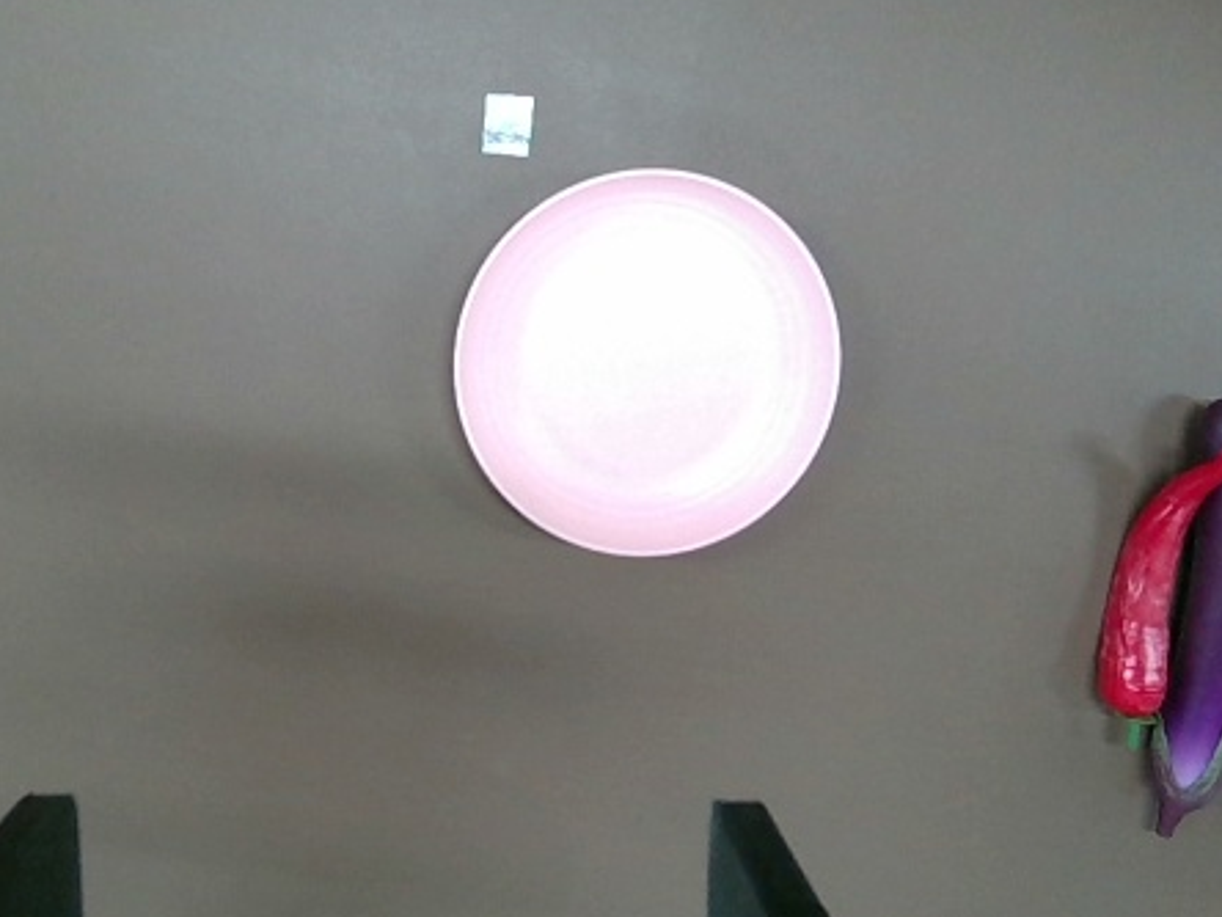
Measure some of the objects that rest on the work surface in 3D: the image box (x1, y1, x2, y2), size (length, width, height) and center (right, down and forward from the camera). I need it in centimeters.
pink plate: [454, 171, 839, 556]; [19.4, 19.3, 1.9]; [1.8, -4.8, 56.5] cm

